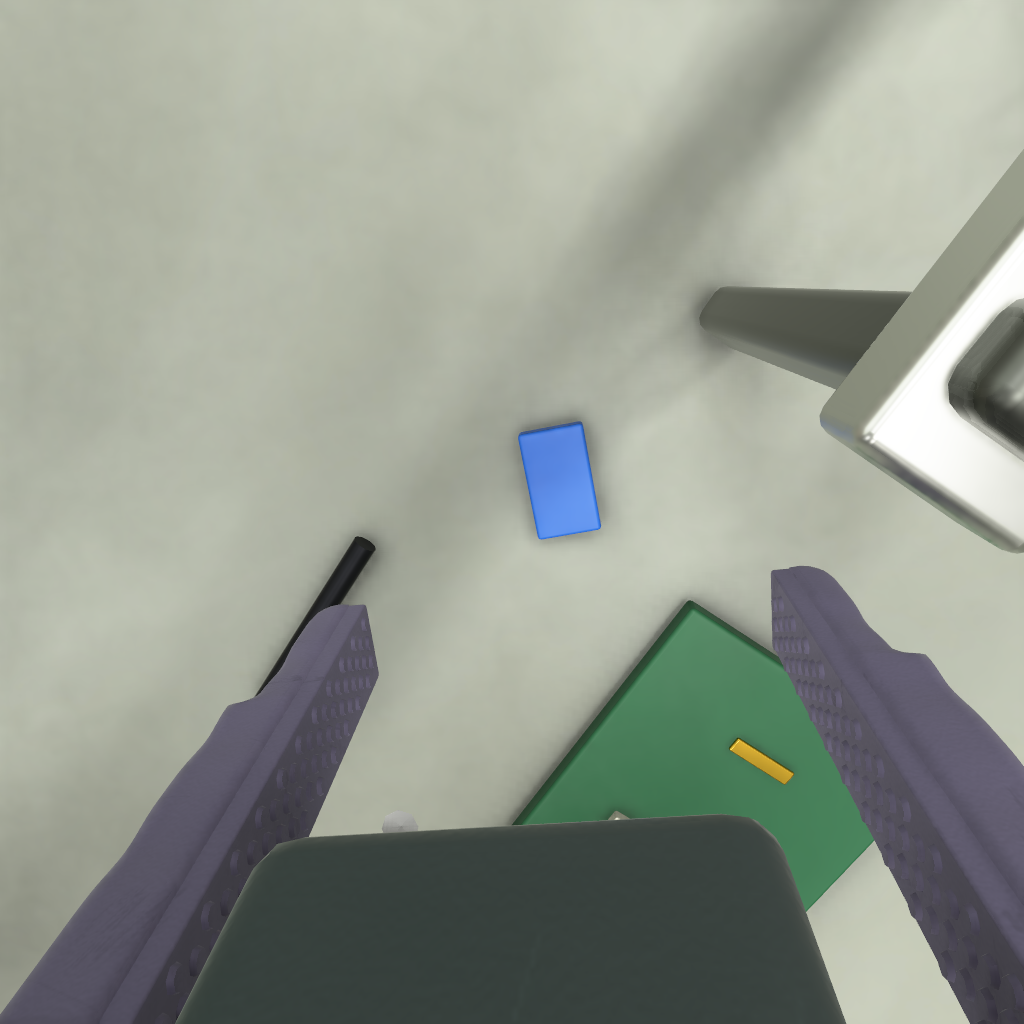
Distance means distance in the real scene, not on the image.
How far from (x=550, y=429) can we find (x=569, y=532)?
0.042 meters

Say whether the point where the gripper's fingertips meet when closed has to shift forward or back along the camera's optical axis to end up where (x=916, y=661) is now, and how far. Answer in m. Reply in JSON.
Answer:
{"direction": "back", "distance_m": 0.047}

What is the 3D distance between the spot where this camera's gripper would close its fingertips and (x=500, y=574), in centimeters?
17.8

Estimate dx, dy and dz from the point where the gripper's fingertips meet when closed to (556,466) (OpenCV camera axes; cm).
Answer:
(0.6, -4.1, 15.5)

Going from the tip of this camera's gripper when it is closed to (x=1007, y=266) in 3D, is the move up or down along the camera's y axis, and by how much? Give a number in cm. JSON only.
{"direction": "up", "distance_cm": 5.4}

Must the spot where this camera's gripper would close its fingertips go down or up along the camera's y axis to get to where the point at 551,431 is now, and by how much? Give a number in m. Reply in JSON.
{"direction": "up", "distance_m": 0.054}

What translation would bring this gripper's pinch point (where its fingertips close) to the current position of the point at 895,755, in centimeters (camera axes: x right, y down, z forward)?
(3.6, 0.7, -6.6)

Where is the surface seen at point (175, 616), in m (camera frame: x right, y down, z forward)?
(-0.148, 0.046, 0.358)

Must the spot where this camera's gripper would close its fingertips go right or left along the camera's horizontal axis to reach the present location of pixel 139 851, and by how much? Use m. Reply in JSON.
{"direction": "left", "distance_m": 0.057}

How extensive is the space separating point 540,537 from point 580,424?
0.049 m

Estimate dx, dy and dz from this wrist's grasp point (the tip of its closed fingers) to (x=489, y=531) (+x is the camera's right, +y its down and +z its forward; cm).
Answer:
(-2.1, -1.5, 17.2)

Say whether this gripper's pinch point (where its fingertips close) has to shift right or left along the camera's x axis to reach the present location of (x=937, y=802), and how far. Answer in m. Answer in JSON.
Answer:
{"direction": "right", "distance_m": 0.037}

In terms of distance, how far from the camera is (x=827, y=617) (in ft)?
0.451

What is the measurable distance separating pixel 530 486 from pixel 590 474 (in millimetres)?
24

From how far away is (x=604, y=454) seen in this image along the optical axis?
1.074ft

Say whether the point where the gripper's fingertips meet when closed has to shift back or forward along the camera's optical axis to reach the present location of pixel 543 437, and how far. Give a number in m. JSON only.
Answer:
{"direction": "forward", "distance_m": 0.152}

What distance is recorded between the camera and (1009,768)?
96mm

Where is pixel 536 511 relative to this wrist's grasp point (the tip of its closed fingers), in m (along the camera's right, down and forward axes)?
(-0.002, -0.023, 0.160)

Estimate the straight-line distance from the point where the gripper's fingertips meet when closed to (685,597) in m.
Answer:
0.186

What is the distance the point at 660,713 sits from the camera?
34.4cm
